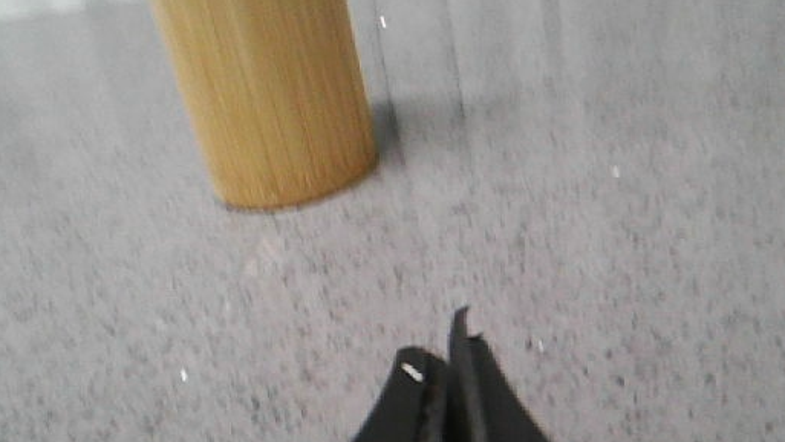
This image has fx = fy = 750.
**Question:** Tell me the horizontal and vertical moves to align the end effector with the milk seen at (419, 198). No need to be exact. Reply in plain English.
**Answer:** I'd need a view that shows the milk, and this one doesn't.

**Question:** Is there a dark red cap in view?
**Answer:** No

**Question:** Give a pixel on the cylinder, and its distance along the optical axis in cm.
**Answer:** (256, 32), 30 cm

